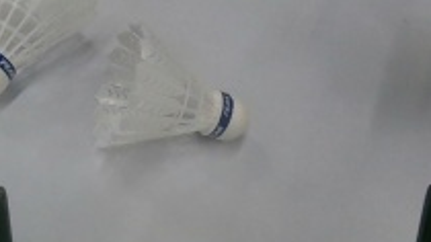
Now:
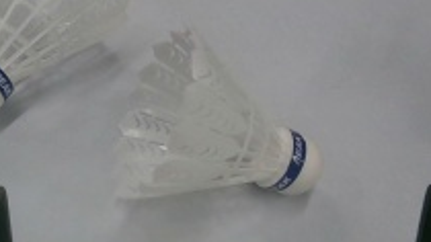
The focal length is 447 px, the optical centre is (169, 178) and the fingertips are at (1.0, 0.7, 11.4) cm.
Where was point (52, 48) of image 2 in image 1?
[42, 40]
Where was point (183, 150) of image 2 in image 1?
[138, 110]
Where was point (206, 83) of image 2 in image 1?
[151, 61]
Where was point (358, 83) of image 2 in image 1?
[286, 53]
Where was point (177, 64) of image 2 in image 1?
[135, 47]
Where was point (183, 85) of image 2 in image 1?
[136, 63]
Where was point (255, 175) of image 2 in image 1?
[196, 126]
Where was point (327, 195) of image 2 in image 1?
[256, 141]
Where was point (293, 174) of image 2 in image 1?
[224, 124]
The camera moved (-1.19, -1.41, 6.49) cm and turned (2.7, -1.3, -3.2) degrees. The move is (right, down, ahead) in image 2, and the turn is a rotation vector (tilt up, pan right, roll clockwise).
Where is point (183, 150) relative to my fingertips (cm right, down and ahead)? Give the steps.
In image 1: (138, 110)
Lens distortion: small
Without the rotation = (138, 110) rotated by (-2.7, 1.3, 3.2) degrees = (152, 130)
Shift in x = 152 - 183 = -31 px
Pixels from centre = 152 - 169 = -17 px
Depth = (focal length · move right - pixels from centre · move ahead) / shift = (447 · (-1.19) - (-17) · 6.49) / (-31) = (-531.93 - (-110.33)) / (-31) = -421.6 / (-31) = 13.6 cm
Right of the camera = (x - centre x) · depth / focal length = (183 - 169) · 13.6 / 447 = 0.4 cm
Down from the camera = (y - centre y) · depth / focal length = (150 - 178) · 13.6 / 447 = -0.9 cm
From the fingertips = (right, down, depth) - fingertips = (0.4, -0.9, 13.6) - (1.0, 0.7, 11.4) = (-0.6, -1.6, 2.2) cm
Between the fingers? no
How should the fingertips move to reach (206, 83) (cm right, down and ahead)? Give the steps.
In image 1: (151, 61)
Lens distortion: small
Without the rotation = (151, 61) rotated by (-2.7, 1.3, 3.2) degrees = (167, 83)
Shift in x = 167 - 206 = -39 px
Pixels from centre = 167 - 169 = -2 px
Depth = (focal length · move right - pixels from centre · move ahead) / shift = (447 · (-1.19) - (-2) · 6.49) / (-39) = (-531.93 - (-12.98)) / (-39) = -518.95 / (-39) = 13.3 cm
Right of the camera = (x - centre x) · depth / focal length = (206 - 169) · 13.3 / 447 = 1.1 cm
Down from the camera = (y - centre y) · depth / focal length = (83 - 178) · 13.3 / 447 = -2.8 cm
From the fingertips = (right, down, depth) - fingertips = (1.1, -2.8, 13.3) - (1.0, 0.7, 11.4) = (0.1, -3.5, 1.9) cm
Between the fingers? no
